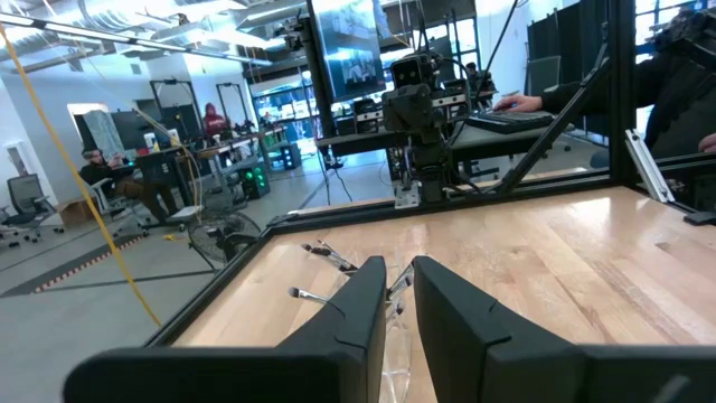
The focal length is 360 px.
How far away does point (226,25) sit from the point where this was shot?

Depth: 4.86 meters.

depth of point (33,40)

It's 4.01 meters away.

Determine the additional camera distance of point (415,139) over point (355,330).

Something like 0.65 meters.

